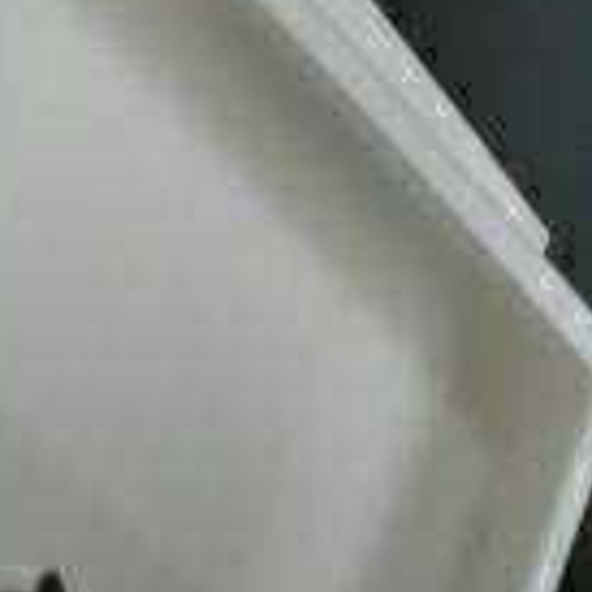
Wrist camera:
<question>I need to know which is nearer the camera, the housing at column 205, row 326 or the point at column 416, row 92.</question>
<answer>Of the point at column 416, row 92 and the housing at column 205, row 326, the one nearer the lens is the housing at column 205, row 326.</answer>
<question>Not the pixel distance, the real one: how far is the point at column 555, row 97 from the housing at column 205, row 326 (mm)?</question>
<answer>A string stretched from the point at column 555, row 97 to the housing at column 205, row 326 would measure 140 millimetres.</answer>
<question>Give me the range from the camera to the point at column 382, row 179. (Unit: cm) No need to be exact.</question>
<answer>The distance from the camera to the point at column 382, row 179 is 17 centimetres.</answer>
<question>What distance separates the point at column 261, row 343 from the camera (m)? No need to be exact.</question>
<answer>From the lens, the point at column 261, row 343 is about 0.16 metres away.</answer>
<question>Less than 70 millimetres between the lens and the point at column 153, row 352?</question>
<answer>no</answer>
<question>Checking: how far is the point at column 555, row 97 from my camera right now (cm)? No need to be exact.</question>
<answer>Looking through the camera, the point at column 555, row 97 is about 23 centimetres away.</answer>
